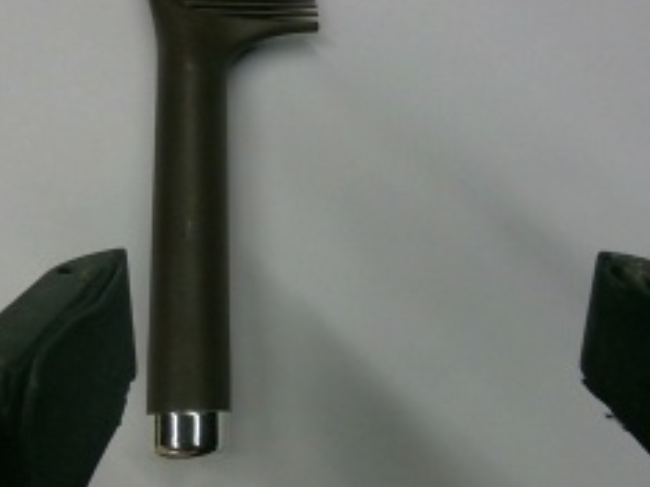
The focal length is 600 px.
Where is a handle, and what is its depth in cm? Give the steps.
Position in the image: (189, 242)
Edge pixels: (153, 228), (225, 228)
Span in pixels = 225 − 153 = 72 px
Real span ≈ 1.7 cm
Depth = focal length × real span / span in pixels = 600 × 1.7 / 72 = 14.2 cm
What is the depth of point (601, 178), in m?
0.165
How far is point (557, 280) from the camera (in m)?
0.158
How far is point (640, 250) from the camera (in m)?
0.161
